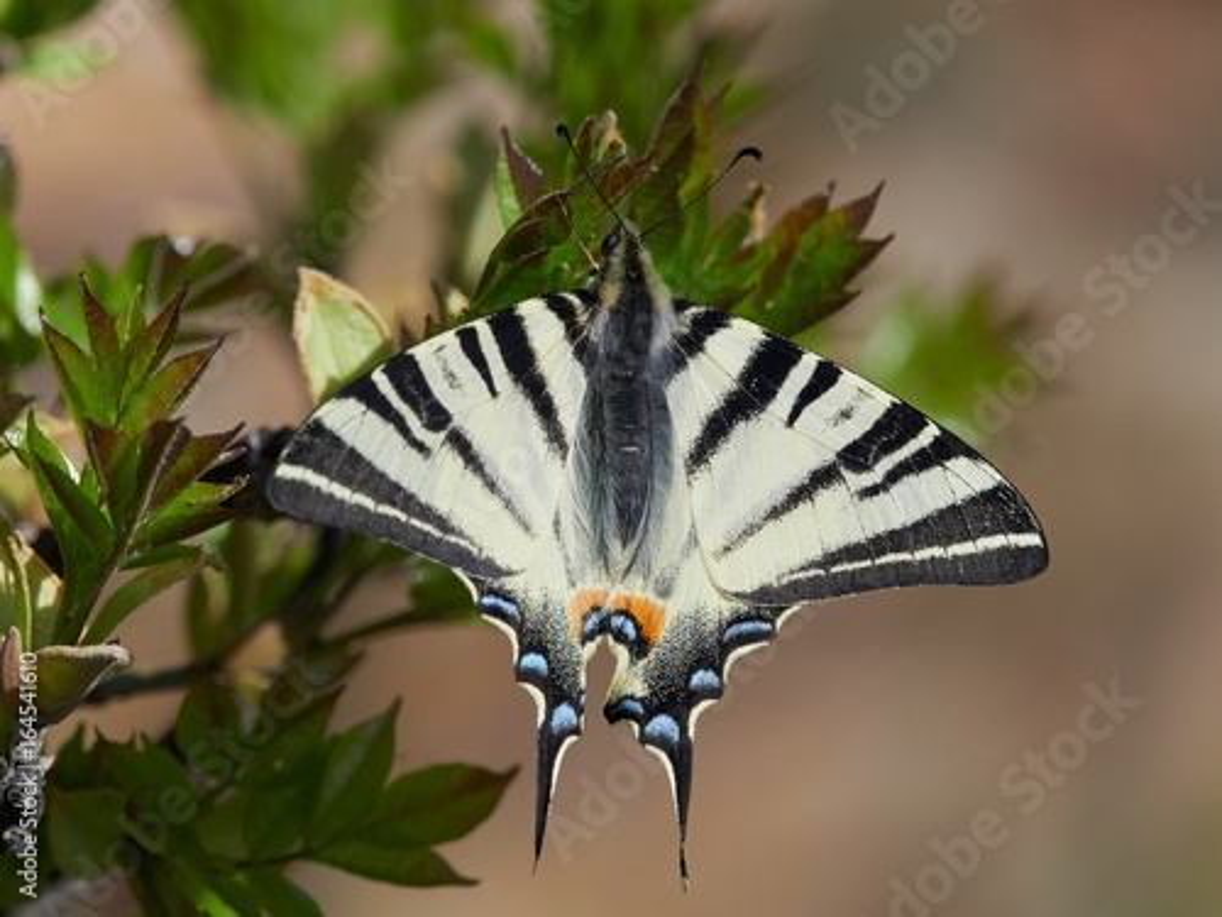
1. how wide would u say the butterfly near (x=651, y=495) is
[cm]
The estimated width of the butterfly near (x=651, y=495) is 7 cm.
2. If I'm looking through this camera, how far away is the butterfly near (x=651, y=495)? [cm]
The range from the camera to the butterfly near (x=651, y=495) is 23 cm.
